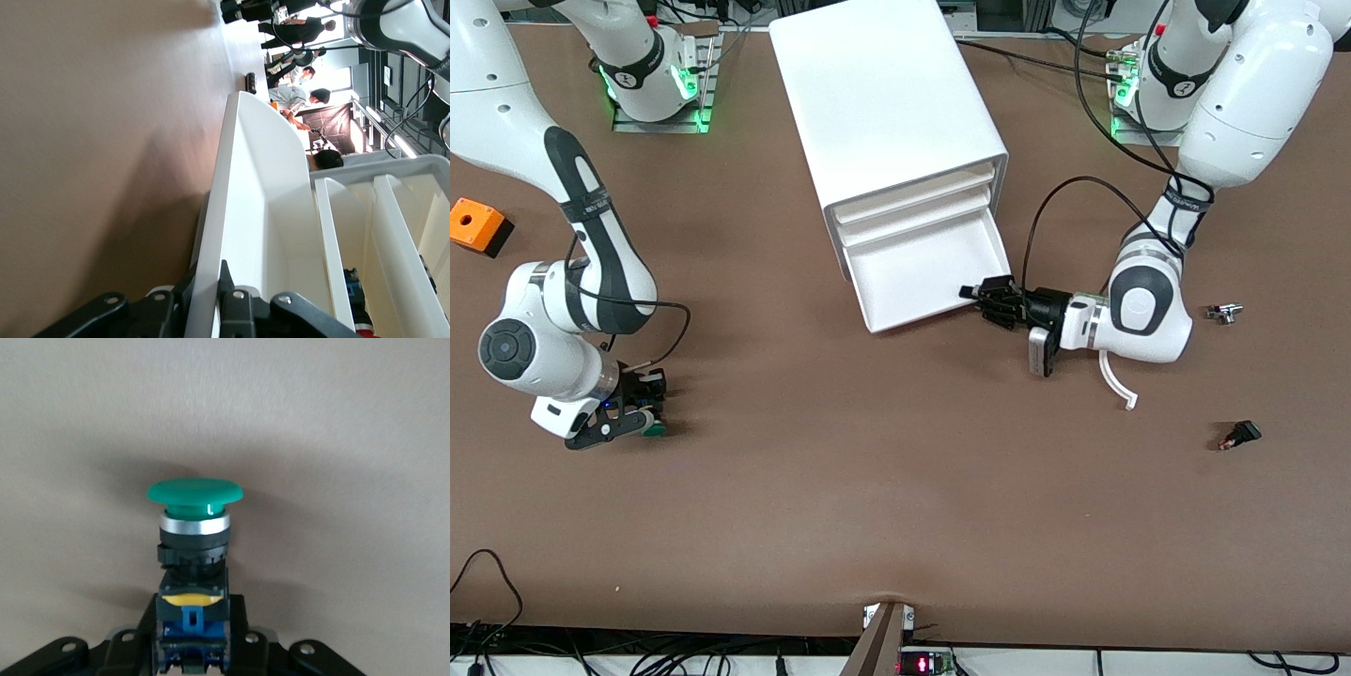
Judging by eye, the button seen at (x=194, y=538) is 5.0 inches from the camera.
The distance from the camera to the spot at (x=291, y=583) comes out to 6.6 inches.
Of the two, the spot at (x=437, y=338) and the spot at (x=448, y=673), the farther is the spot at (x=448, y=673).
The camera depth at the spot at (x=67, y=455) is 6.3 inches.
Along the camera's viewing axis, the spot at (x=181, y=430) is 6.1 inches out.
